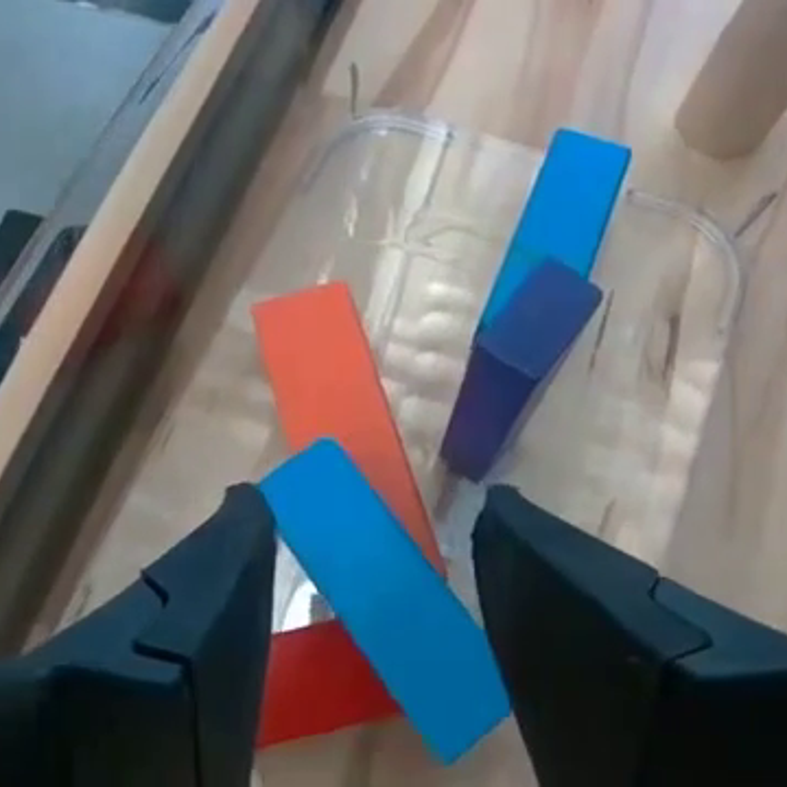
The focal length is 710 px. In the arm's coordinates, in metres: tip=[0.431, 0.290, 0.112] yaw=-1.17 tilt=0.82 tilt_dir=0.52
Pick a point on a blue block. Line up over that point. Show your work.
Blue block: at (403, 615)
Where the gripper would land: (384, 598)
Offset right in the image ≈ 0.004 m
Offset up in the image ≈ -0.003 m
Image right, in the arm's axes = (cos(yaw), sin(yaw)) = (cos(-1.17), sin(-1.17)) = (0.390, -0.921)
Image up, in the arm's axes = (-sin(yaw), cos(yaw)) = (0.921, 0.390)
Move = offset right × image right + offset up × image up = 0.004 × (0.390, -0.921) + (-0.003) × (0.921, 0.390) = (-0.001, -0.005) m
New position = tip + move = (0.431, 0.290) + (-0.001, -0.005) = (0.430, 0.285) m
Distance to move = √((-0.001)² + (-0.005)²) = 0.005 m
Lined up before the move (within 0.02 m)? 0.005 < 0.02, so yes
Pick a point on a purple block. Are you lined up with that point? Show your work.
Purple block: at (525, 339)
Where the gripper would land: (384, 598)
Offset right in the image ≈ 0.031 m
Offset up in the image ≈ 0.039 m
Image right, in the arm's axes = (cos(yaw), sin(yaw)) = (cos(-1.17), sin(-1.17)) = (0.390, -0.921)
Image up, in the arm's axes = (-sin(yaw), cos(yaw)) = (0.921, 0.390)
Move = offset right × image right + offset up × image up = 0.031 × (0.390, -0.921) + 0.039 × (0.921, 0.390) = (0.048, -0.013) m
New position = tip + move = (0.431, 0.290) + (0.048, -0.013) = (0.479, 0.277) m
Distance to move = √(0.048² + (-0.013)²) = 0.050 m
Lined up (within 0.02 m)? 0.050 ≥ 0.02, so no
